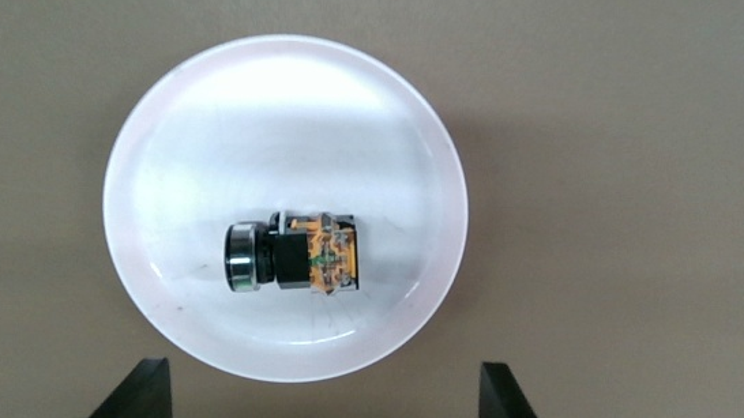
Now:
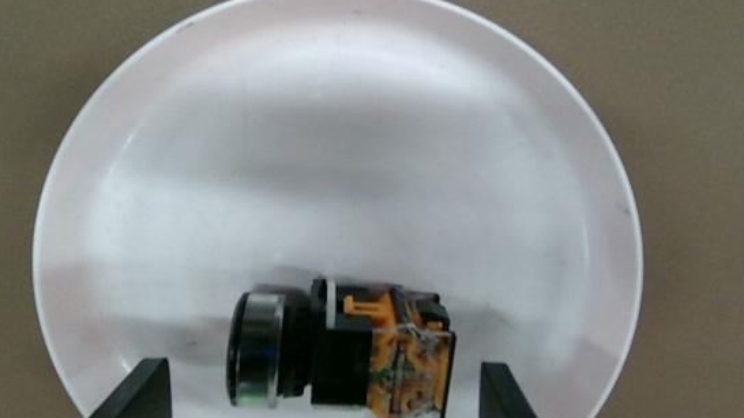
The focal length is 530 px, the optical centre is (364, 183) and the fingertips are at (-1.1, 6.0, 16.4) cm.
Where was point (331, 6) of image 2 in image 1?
[260, 50]
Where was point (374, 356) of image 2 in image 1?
[310, 248]
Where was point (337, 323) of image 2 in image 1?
[285, 231]
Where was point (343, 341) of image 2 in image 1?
[290, 241]
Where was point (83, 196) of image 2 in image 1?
[127, 180]
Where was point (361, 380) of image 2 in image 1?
[305, 264]
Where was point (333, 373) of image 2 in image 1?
[287, 262]
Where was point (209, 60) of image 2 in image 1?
[193, 89]
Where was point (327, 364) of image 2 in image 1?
[283, 256]
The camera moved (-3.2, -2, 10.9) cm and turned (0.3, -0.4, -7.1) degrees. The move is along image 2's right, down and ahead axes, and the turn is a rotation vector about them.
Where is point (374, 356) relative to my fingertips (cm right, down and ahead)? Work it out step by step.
Same point in image 1: (310, 248)
Lens distortion: small
Without the rotation = (310, 248) rotated by (-0.3, 0.4, 7.1) degrees = (306, 244)
Disparity in y = 244 - 356 = -112 px
Pixels from centre = 244 - 183 = 61 px
Depth = (focal length * move down - pixels from centre * move ahead) / disparity = (530 * (-2) - 61 * 10.9) / (-112) = (-1060 - 664.9) / (-112) = -1724.9 / (-112) = 15.4 cm
Right of the camera = (x - centre x) * depth / focal length = (374 - 364) * 15.4 / 530 = 0.3 cm
Down from the camera = (y - centre y) * depth / focal length = (356 - 183) * 15.4 / 530 = 5.0 cm
From the fingertips = (right, down, depth) - fingertips = (0.3, 5.0, 15.4) - (-1.1, 6.0, 16.4) = (1.4, -1.0, -1.0) cm
Between the fingers? maybe
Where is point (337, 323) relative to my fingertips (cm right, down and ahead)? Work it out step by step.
Same point in image 1: (285, 231)
Lens distortion: small
Without the rotation = (285, 231) rotated by (-0.3, 0.4, 7.1) degrees = (283, 224)
Disparity in y = 224 - 323 = -99 px
Pixels from centre = 224 - 183 = 41 px
Depth = (focal length * move down - pixels from centre * move ahead) / disparity = (530 * (-2) - 41 * 10.9) / (-99) = (-1060 - 446.9) / (-99) = -1506.9 / (-99) = 15.2 cm
Right of the camera = (x - centre x) * depth / focal length = (337 - 364) * 15.2 / 530 = -0.8 cm
Down from the camera = (y - centre y) * depth / focal length = (323 - 183) * 15.2 / 530 = 4.0 cm
From the fingertips = (right, down, depth) - fingertips = (-0.8, 4.0, 15.2) - (-1.1, 6.0, 16.4) = (0.3, -2.0, -1.2) cm
Between the fingers? no
